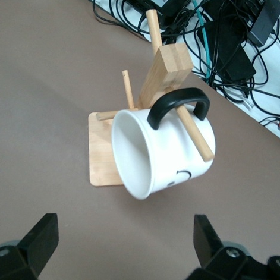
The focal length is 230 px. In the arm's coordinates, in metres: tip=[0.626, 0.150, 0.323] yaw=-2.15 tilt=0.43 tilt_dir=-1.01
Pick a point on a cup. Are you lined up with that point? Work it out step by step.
Cup: at (162, 149)
Where the gripper would land: (106, 216)
Offset right in the image ≈ 0.036 m
Offset up in the image ≈ 0.065 m
Image right, in the arm's axes = (cos(yaw), sin(yaw)) = (cos(-2.15), sin(-2.15)) = (-0.547, -0.837)
Image up, in the arm's axes = (-sin(yaw), cos(yaw)) = (0.837, -0.547)
Move = offset right · image right + offset up · image up = 0.036 · (-0.547, -0.837) + 0.065 · (0.837, -0.547) = (0.035, -0.066) m
Goal = tip + move = (0.626, 0.150) + (0.035, -0.066) = (0.661, 0.084) m
Length of the move = √(0.035² + (-0.066)²) = 0.075 m
Lined up (within 0.02 m)? 0.075 ≥ 0.02, so no
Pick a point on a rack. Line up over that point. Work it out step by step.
Rack: at (165, 69)
Where the gripper would land: (106, 216)
Offset right in the image ≈ 0.030 m
Offset up in the image ≈ 0.122 m
Image right, in the arm's axes = (cos(yaw), sin(yaw)) = (cos(-2.15), sin(-2.15)) = (-0.547, -0.837)
Image up, in the arm's axes = (-sin(yaw), cos(yaw)) = (0.837, -0.547)
Move = offset right · image right + offset up · image up = 0.030 · (-0.547, -0.837) + 0.122 · (0.837, -0.547) = (0.086, -0.092) m
Goal = tip + move = (0.626, 0.150) + (0.086, -0.092) = (0.712, 0.058) m
Length of the move = √(0.086² + (-0.092)²) = 0.126 m
Lined up already (within 0.02 m)? 0.126 ≥ 0.02, so no
